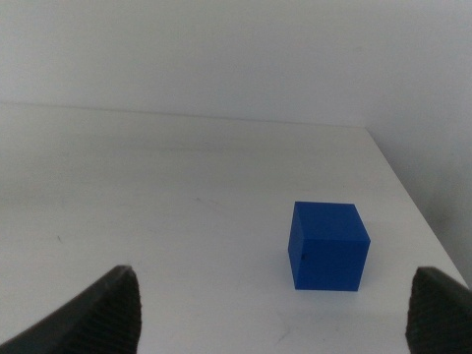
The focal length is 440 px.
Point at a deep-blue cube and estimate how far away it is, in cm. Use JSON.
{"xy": [328, 240], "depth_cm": 32.1}
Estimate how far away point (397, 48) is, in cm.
60.0
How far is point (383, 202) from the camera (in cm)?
47.8
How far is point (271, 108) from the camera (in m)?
0.63
